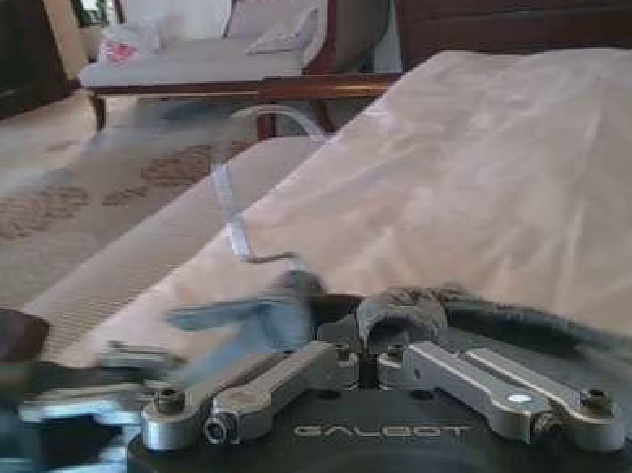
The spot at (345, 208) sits 33.4 in from the camera.
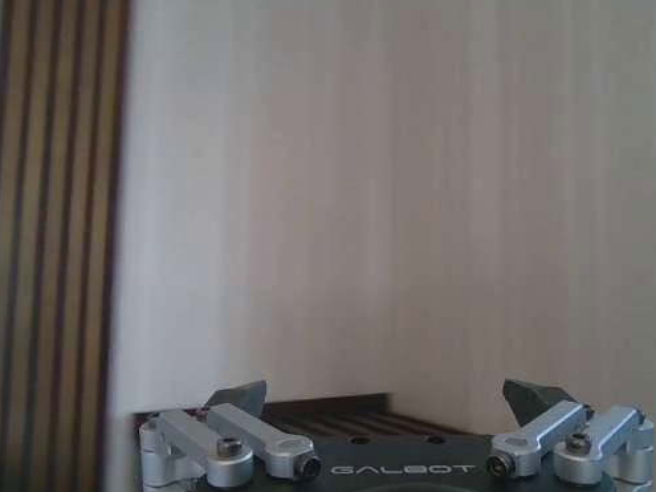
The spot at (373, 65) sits 18.6 in from the camera.
